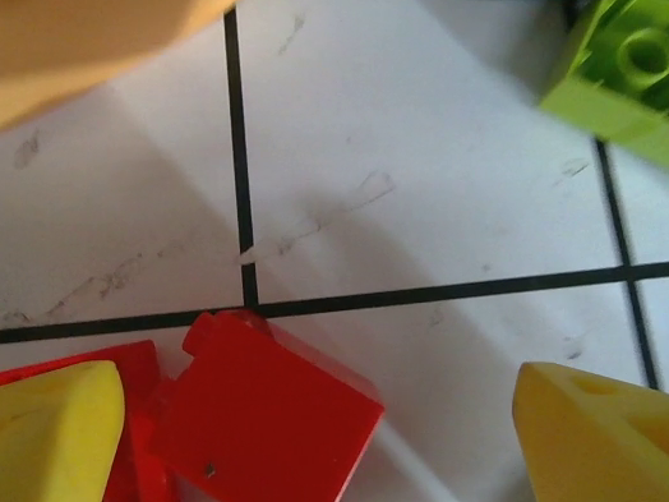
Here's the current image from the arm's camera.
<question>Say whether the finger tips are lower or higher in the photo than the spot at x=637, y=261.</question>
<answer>lower</answer>
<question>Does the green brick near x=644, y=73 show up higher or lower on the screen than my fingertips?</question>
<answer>higher</answer>
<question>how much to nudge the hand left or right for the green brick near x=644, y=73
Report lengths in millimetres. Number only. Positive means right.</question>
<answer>80</answer>
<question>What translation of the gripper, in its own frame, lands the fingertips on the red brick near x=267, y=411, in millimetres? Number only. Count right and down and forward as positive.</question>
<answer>(-10, 9, 2)</answer>
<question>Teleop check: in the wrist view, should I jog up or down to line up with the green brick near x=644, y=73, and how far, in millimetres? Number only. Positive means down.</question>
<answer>-46</answer>
